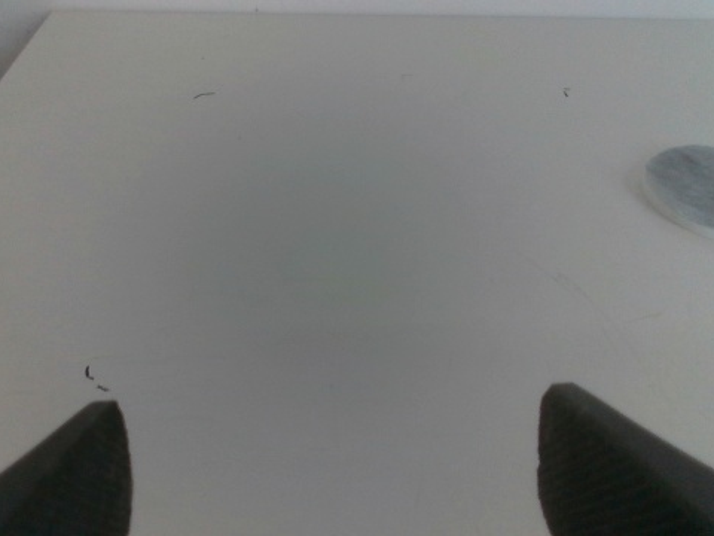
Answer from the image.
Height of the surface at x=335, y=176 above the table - 0 mm
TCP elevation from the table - 107 mm
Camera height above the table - 208 mm
